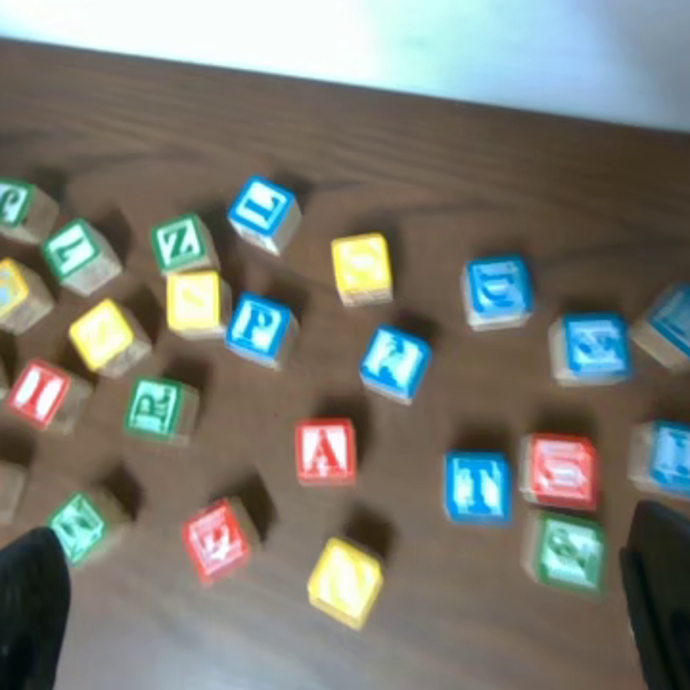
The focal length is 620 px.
If the robot visits the cube near (x=683, y=332) first and then the block near (x=345, y=577), which way does it travel between them, left or right?
(1) right (2) left
2
If the image is cropped to the columns between its right edge and the cube near (x=683, y=332)'s center, is the block near (x=345, y=577)'s center inside the crop?
(1) no (2) yes
1
If you crop this photo from the bottom edge upward, is the cube near (x=683, y=332) the last of the two to be cut away, compared with the block near (x=345, y=577)?
(1) no (2) yes
2
